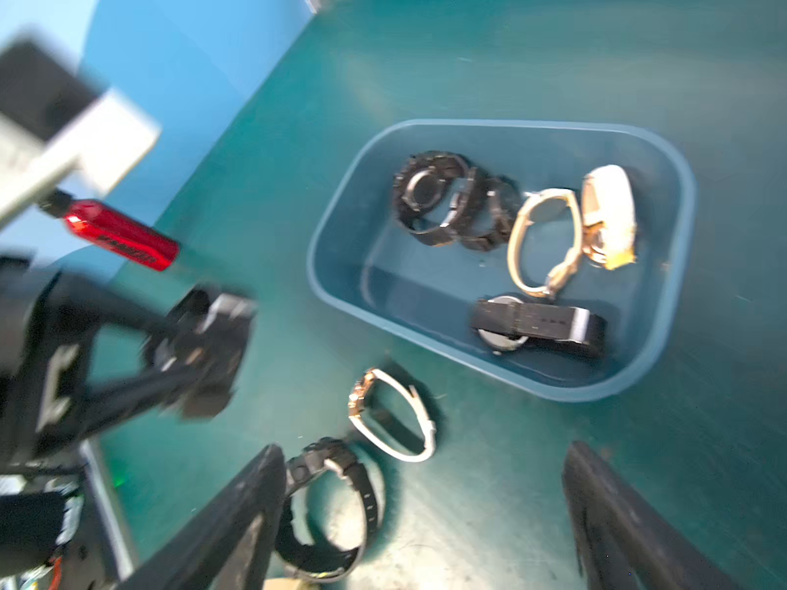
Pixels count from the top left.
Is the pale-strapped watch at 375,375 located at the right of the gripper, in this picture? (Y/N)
N.
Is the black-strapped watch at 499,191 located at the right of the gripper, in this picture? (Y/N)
Y.
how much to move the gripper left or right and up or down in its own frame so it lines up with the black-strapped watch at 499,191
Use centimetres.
Right 6.4 centimetres; up 3.4 centimetres.
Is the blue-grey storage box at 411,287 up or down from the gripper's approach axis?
Down.
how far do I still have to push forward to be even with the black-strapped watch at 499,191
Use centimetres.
19.5 centimetres.
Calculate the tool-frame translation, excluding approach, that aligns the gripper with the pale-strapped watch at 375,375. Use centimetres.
Left 3.3 centimetres; down 8.8 centimetres.
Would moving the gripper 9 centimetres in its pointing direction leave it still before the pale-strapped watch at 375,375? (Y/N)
Y.
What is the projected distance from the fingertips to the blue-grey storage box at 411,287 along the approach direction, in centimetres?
20.0 centimetres.
